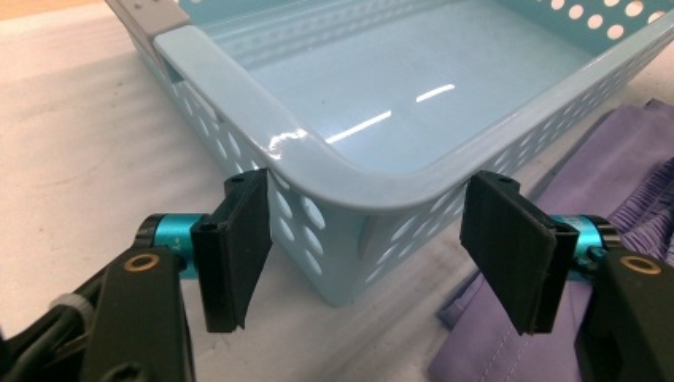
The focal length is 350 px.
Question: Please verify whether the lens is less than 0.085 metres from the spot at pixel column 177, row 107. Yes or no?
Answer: no

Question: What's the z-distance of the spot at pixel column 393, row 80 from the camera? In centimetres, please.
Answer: about 21.3 centimetres

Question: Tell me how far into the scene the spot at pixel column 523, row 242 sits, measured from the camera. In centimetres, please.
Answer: about 7.0 centimetres

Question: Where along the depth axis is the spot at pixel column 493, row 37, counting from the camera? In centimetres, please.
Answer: about 25.8 centimetres

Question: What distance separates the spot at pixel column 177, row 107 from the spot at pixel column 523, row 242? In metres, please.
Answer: about 0.169 metres

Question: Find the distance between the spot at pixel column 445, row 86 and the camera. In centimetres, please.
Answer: about 21.5 centimetres

